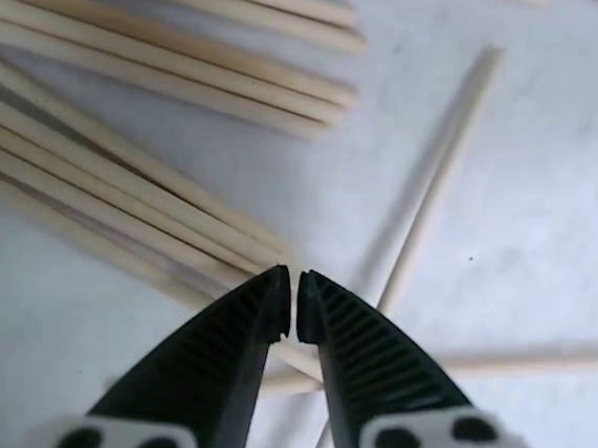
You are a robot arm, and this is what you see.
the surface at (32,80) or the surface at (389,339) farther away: The surface at (32,80).
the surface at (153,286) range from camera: 139 millimetres.
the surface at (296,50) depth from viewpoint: 135 millimetres.
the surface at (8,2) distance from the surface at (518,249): 161 millimetres.
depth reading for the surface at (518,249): 145 millimetres.
